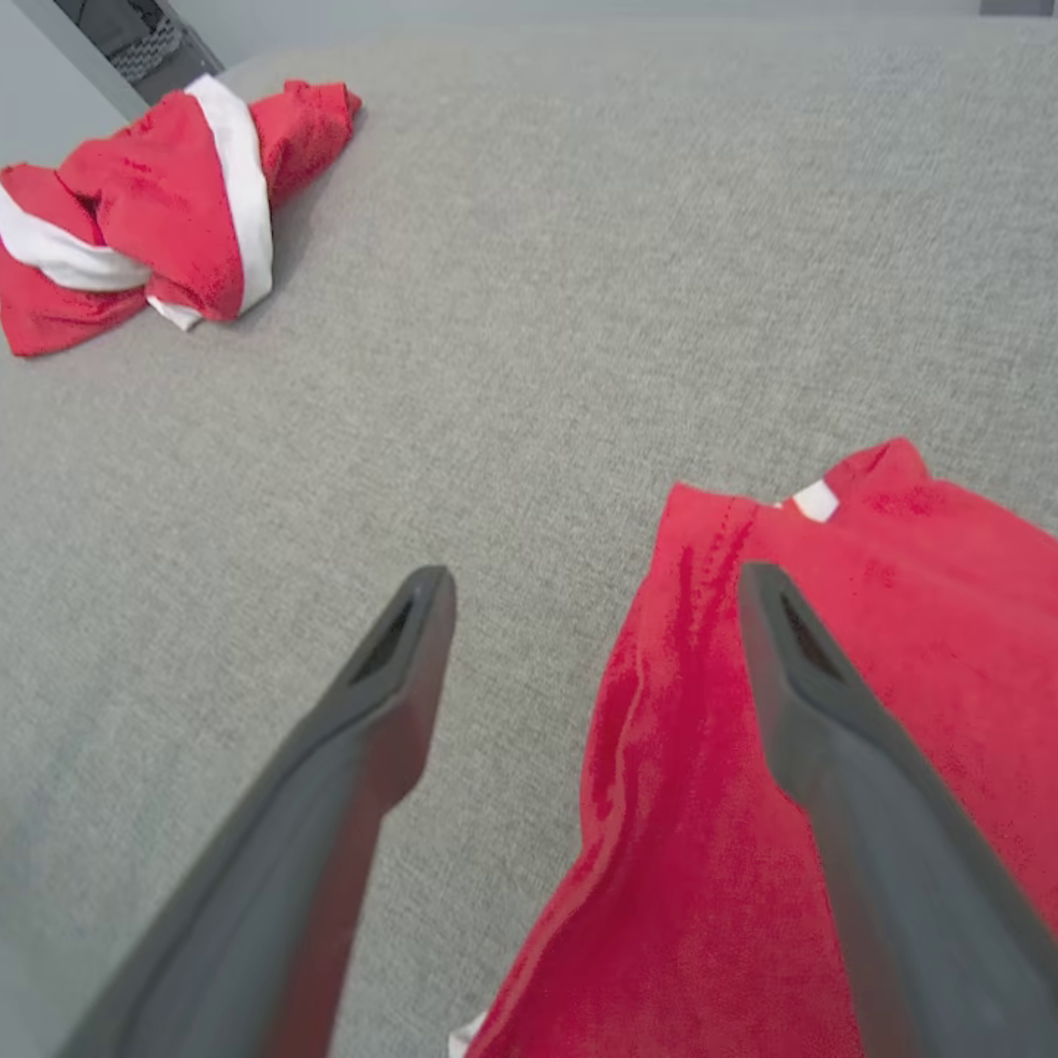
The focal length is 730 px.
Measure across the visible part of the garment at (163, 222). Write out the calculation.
Real size: about 19.9 cm
Edges: (1, 298), (350, 136)
Size in pixels = sqrt((350 - 1)^2 + (298 - 136)^2) = 385 px
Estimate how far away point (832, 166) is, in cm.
23.9
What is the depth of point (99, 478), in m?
0.31
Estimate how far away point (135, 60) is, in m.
0.90
